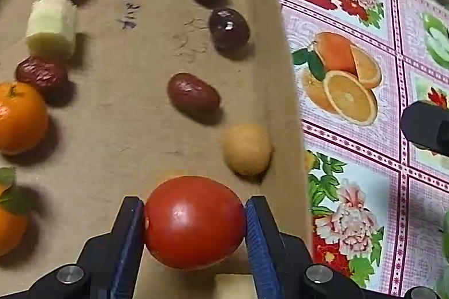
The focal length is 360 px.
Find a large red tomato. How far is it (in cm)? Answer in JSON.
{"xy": [193, 219], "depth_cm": 10.5}
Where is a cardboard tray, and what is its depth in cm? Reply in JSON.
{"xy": [119, 141], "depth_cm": 18.6}
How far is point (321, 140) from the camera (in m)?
0.22
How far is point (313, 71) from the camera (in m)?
0.25
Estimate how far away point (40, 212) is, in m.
0.16
